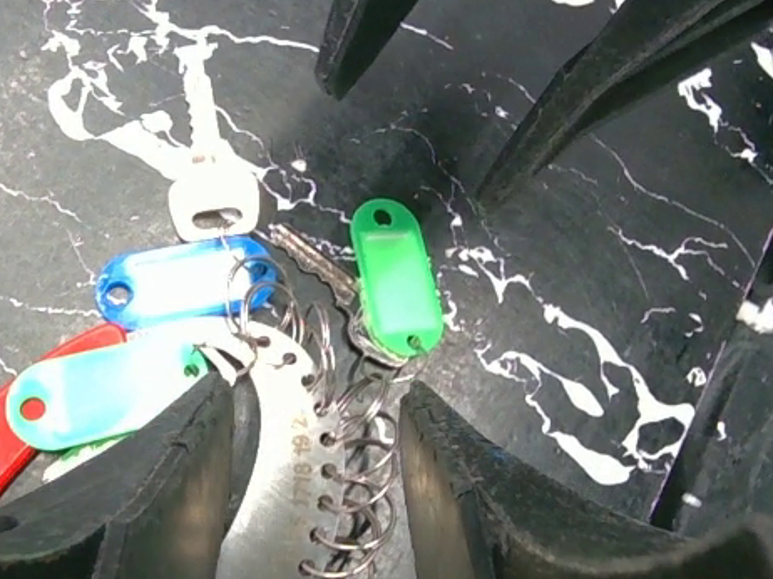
Operator: In the frame, is the teal tag located at (94, 394) to the right or to the left of the green-tagged key located at (404, 322)?
Robot: Left
Operator: Would the fingertips stop short of the green-tagged key located at (404, 322) with the gripper advancing 2cm? Reply YES or NO.
Robot: YES
